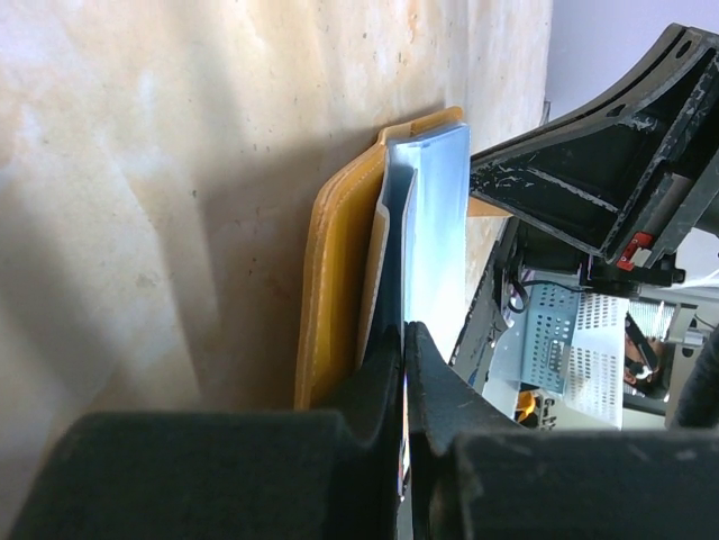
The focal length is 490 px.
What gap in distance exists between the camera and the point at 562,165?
22.0 cm

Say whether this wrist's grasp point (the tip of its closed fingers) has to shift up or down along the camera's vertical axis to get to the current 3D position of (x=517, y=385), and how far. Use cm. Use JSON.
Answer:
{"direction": "down", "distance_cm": 19.5}

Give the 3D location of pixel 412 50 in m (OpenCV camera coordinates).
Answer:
(0.019, -0.077, 0.169)

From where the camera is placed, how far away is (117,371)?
77 millimetres

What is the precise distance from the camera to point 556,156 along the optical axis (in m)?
0.219

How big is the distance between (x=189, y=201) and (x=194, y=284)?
0.015m

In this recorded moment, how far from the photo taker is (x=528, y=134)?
231mm

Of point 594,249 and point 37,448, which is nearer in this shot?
point 37,448

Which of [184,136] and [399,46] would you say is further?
[399,46]

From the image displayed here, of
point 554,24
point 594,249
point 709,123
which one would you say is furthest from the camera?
point 554,24

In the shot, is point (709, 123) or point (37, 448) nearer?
point (37, 448)

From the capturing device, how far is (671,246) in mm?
207

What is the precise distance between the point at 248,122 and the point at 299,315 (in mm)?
50

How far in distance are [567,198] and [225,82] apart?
0.185 metres

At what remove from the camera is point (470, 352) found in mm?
367

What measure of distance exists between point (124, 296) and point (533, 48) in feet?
1.605

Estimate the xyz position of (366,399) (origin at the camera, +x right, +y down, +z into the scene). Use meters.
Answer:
(0.001, 0.023, 0.087)

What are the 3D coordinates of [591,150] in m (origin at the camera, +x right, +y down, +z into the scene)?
(0.106, -0.055, 0.212)

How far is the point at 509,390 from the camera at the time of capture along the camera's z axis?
749mm

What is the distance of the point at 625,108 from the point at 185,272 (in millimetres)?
194

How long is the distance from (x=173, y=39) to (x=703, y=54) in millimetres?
195

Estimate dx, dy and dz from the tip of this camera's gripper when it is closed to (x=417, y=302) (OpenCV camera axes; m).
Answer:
(0.007, -0.008, 0.027)

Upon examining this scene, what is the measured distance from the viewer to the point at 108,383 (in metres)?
0.076

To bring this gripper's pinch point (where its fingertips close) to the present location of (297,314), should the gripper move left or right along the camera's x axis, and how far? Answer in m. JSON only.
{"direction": "left", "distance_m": 0.030}

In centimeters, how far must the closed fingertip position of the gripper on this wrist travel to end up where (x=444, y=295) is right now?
6.2

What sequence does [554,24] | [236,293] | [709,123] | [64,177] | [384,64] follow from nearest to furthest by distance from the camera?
[64,177] < [236,293] < [384,64] < [709,123] < [554,24]

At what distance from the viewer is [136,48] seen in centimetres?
7.2
